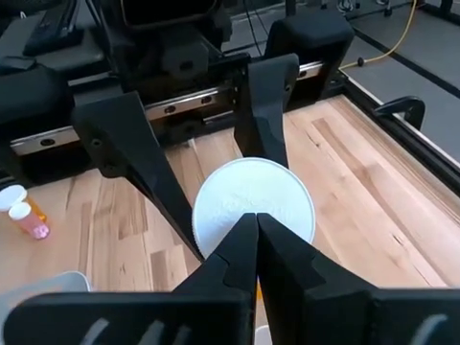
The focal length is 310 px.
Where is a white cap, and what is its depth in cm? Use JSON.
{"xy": [252, 203], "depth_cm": 11.8}
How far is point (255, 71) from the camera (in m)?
0.155
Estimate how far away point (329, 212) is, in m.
0.416
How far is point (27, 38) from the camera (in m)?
0.928
